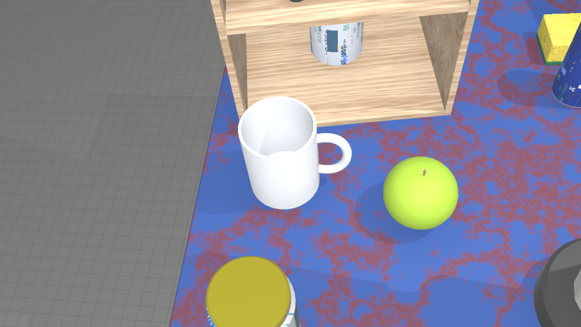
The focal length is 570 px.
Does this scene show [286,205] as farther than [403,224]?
Yes

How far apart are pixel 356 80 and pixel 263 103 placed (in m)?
0.179

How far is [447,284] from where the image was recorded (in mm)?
590

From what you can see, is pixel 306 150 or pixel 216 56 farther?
pixel 216 56

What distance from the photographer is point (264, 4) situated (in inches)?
23.18

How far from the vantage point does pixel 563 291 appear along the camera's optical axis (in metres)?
0.542

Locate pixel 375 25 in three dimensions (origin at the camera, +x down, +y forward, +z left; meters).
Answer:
(-0.192, 0.797, -0.118)

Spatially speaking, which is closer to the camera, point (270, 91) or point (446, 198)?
point (446, 198)

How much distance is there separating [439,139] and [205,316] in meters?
0.342

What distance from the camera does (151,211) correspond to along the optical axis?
1.593 m

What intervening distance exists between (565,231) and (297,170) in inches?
11.67

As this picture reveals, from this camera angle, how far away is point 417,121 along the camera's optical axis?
0.710m

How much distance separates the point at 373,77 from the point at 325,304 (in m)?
0.309

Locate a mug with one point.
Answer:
(281, 137)

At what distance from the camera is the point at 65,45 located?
199.3cm

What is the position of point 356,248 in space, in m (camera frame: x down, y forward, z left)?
(0.092, 0.620, -0.072)

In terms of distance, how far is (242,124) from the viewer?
0.599 metres

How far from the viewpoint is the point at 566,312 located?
0.531 m
